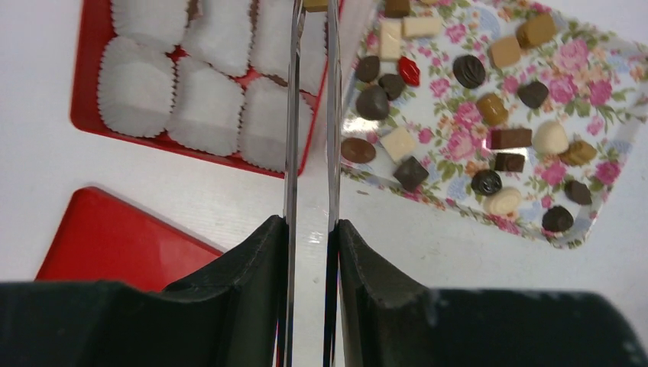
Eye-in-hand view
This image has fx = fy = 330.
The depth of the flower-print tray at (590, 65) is 0.33 m.
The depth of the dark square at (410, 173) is 0.33 m.
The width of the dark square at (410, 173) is 0.03 m.
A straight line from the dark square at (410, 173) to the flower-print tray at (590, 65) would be 0.21 m long.
